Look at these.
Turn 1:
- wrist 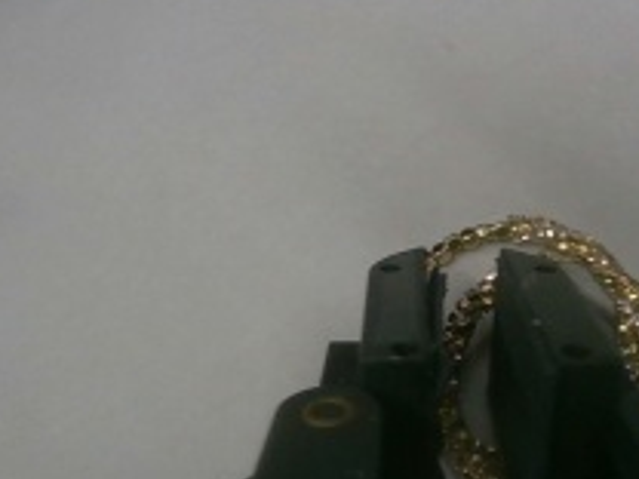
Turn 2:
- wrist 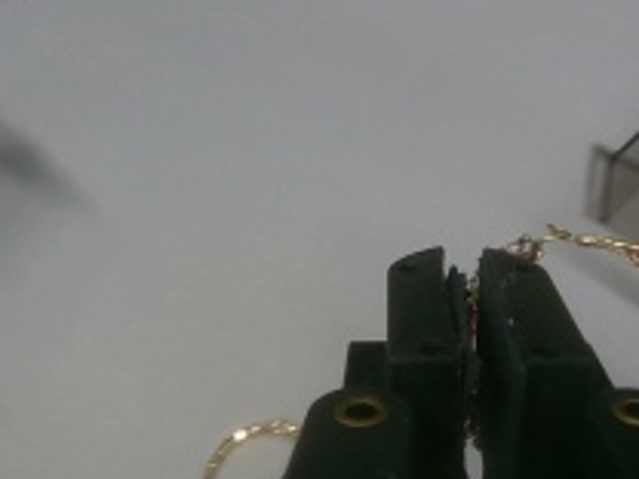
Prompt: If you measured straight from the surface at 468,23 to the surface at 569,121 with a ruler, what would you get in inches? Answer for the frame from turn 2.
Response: about 4.1 in

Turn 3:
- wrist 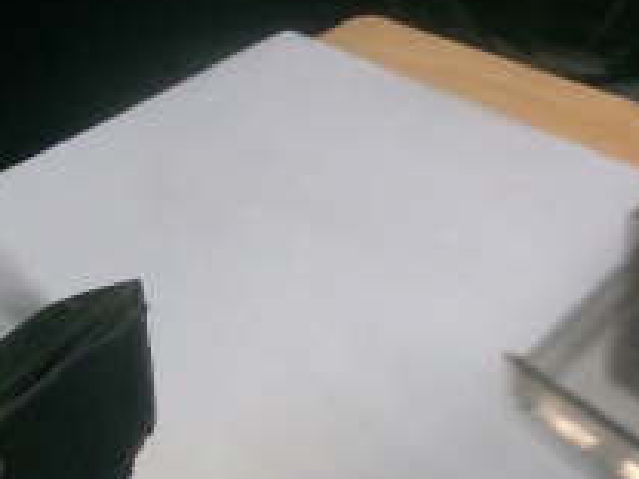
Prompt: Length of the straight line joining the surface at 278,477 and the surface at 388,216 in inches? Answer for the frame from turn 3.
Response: about 7.3 in

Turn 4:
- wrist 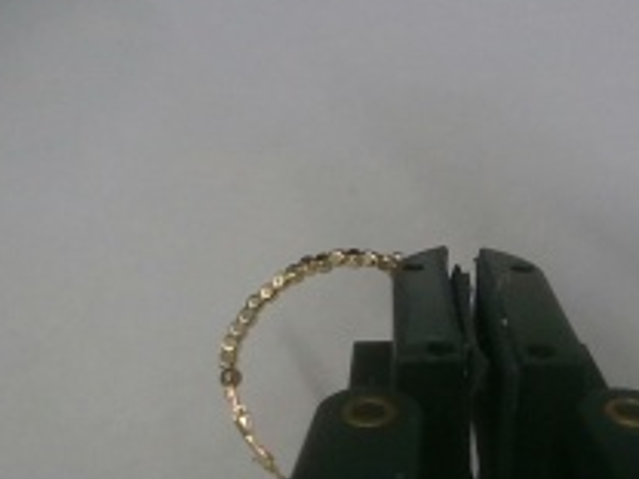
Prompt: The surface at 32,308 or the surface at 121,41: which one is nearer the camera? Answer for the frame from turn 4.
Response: the surface at 32,308

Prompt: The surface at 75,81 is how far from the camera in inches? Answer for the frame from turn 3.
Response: about 36.3 in

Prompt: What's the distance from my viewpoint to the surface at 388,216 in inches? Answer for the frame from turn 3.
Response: about 16.8 in

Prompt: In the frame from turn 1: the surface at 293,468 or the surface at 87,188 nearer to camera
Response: the surface at 293,468

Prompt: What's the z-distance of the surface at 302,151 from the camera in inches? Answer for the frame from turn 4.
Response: about 7.6 in

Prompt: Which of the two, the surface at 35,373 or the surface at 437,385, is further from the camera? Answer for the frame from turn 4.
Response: the surface at 35,373

